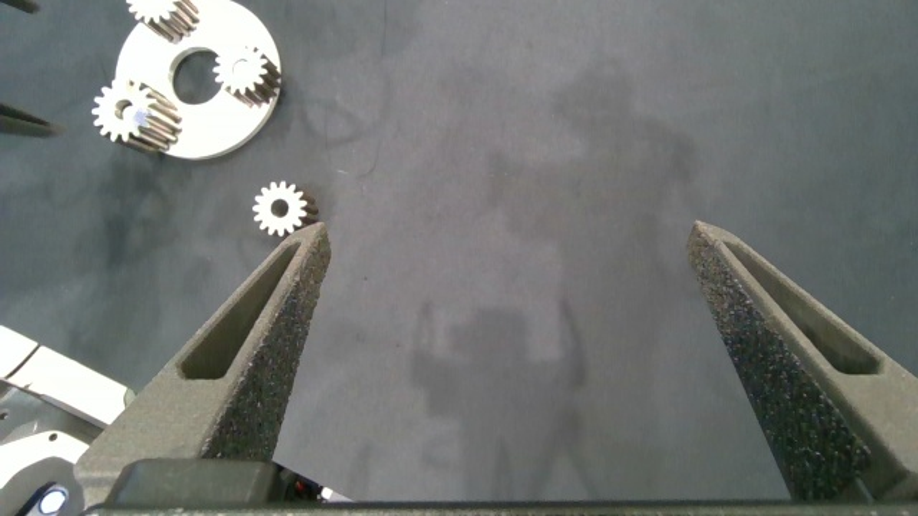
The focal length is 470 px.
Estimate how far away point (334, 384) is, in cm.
36.7
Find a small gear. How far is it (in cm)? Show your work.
Pixel: (284, 207)
Edges: (256, 220), (306, 195)
Apparent size = sqrt((306 - 256)^2 + (220 - 195)^2) = 56 px
Actual size: about 4.3 cm
Distance from the camera = focal length * actual size / apparent size = 470 * 4.3 / 56 = 36.1 cm
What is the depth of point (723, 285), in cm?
10.9
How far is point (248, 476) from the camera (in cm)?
6.2
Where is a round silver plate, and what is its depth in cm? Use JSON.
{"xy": [221, 122], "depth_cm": 37.9}
